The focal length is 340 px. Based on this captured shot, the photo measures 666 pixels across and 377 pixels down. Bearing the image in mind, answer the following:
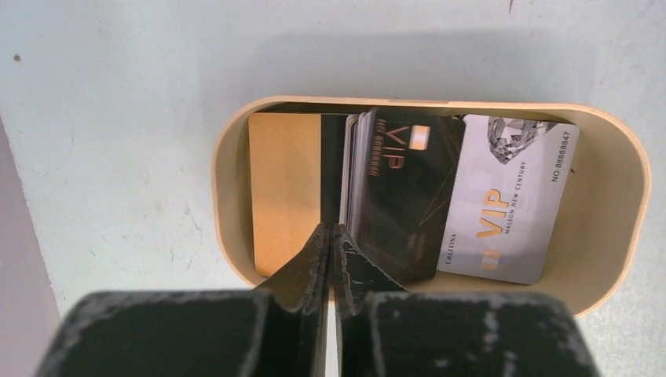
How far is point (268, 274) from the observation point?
180 mm

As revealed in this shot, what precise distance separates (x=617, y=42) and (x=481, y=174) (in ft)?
0.290

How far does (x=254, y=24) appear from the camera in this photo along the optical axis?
0.185 m

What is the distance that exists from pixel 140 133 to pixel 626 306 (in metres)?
0.307

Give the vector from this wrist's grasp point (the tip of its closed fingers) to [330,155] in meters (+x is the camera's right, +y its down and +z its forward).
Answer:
(0.000, -0.034, 0.006)

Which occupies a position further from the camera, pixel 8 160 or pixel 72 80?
pixel 8 160

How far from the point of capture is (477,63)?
0.564ft

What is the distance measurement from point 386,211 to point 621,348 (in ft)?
0.557

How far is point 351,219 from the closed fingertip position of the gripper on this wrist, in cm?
1.5

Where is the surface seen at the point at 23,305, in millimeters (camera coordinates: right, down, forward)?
(-250, 93, 269)

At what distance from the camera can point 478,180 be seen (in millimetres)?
170

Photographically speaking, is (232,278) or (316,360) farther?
(232,278)

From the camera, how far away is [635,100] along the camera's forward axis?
164 millimetres

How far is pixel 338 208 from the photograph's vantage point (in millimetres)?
161

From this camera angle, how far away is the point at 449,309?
3.3 centimetres

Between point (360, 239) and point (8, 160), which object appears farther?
point (8, 160)

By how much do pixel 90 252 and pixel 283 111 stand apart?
18.9 centimetres

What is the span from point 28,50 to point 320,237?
0.762 ft

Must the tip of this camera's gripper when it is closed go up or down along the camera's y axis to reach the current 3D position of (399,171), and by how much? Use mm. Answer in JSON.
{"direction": "up", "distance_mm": 26}

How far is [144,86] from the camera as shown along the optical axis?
204 mm

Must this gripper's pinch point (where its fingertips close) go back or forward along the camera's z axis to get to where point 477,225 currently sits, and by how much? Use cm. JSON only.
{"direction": "forward", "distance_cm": 2.7}

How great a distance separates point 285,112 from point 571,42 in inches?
5.63

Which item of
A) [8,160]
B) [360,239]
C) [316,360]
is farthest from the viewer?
[8,160]

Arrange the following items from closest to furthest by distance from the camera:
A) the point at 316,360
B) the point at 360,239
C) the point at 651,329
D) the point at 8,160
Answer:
the point at 316,360
the point at 360,239
the point at 651,329
the point at 8,160

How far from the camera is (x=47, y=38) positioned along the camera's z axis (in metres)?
0.207

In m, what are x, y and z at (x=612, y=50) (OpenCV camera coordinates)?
(0.134, -0.067, 0.161)

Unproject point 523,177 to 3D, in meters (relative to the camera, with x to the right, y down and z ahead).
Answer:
(0.094, -0.006, 0.167)
